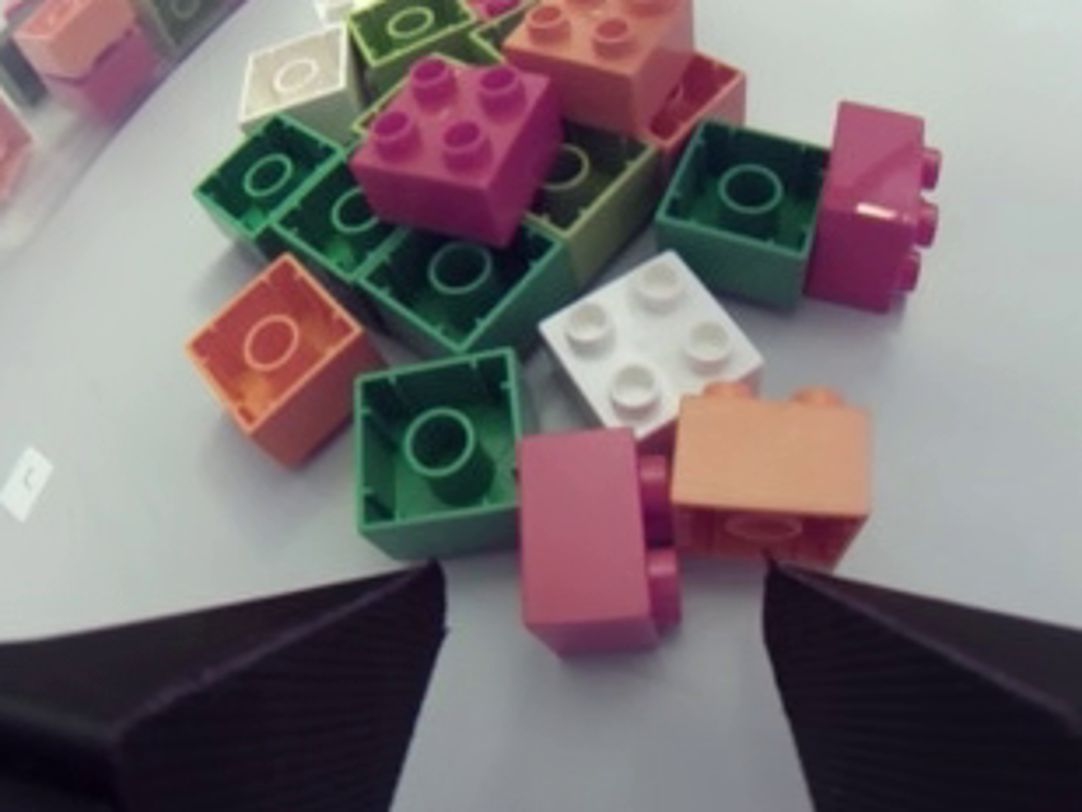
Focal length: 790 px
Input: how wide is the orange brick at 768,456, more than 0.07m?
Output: No.
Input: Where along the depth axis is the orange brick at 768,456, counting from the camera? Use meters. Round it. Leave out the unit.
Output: 0.12
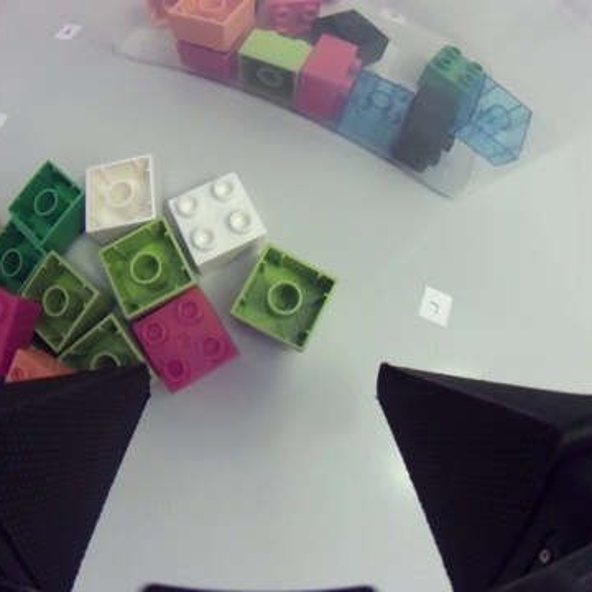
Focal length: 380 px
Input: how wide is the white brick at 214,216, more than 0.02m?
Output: Yes.
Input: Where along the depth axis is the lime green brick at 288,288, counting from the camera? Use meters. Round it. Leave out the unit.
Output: 0.15
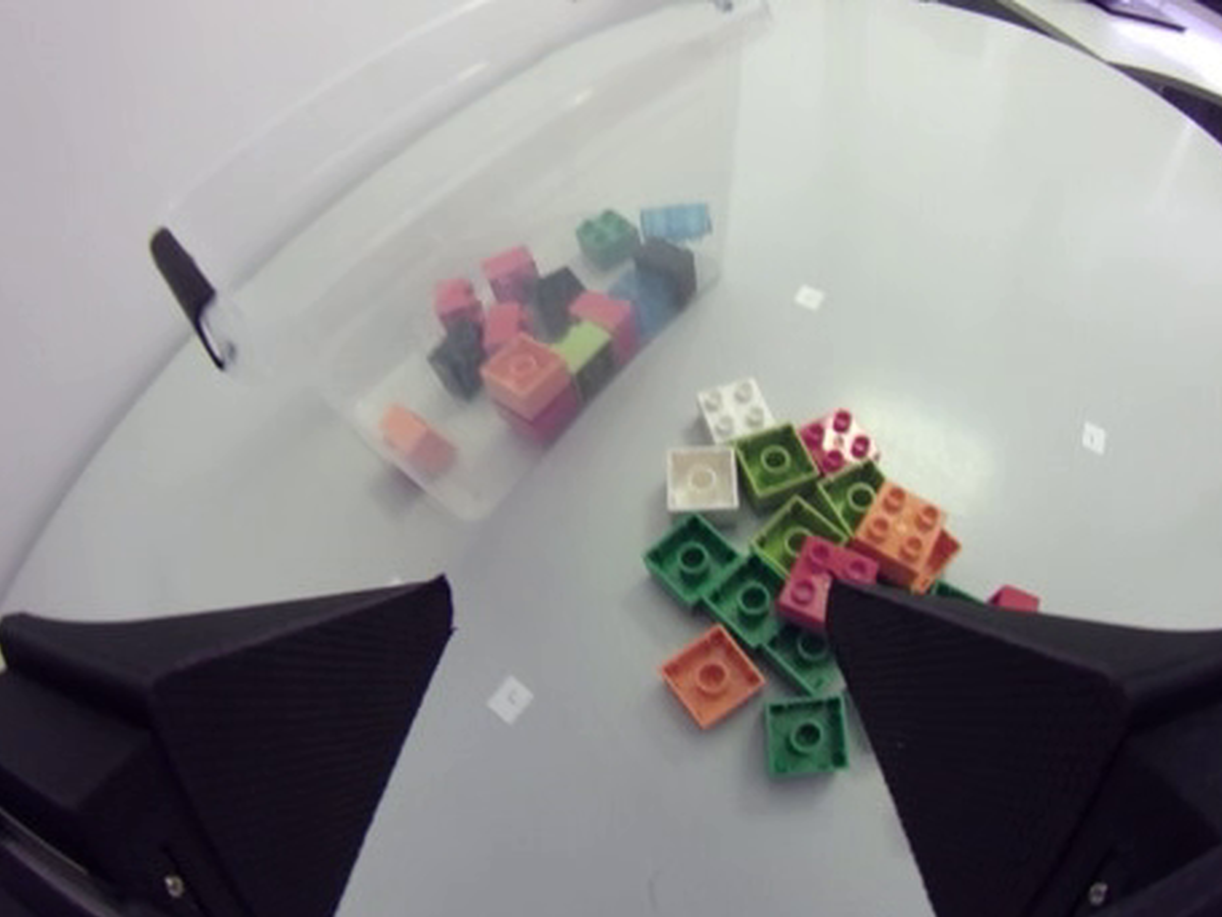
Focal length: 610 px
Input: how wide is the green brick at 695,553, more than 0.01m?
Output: Yes.
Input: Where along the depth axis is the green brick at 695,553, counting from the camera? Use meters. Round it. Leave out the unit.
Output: 0.26
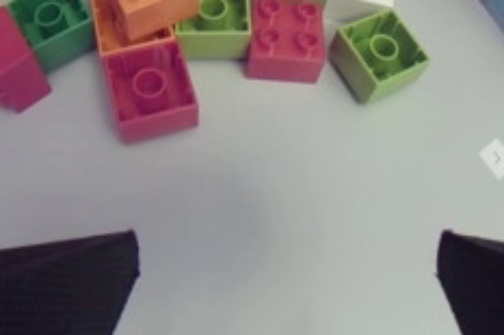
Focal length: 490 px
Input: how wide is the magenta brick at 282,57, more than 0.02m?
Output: Yes.
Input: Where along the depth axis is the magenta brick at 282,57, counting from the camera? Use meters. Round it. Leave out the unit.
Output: 0.20
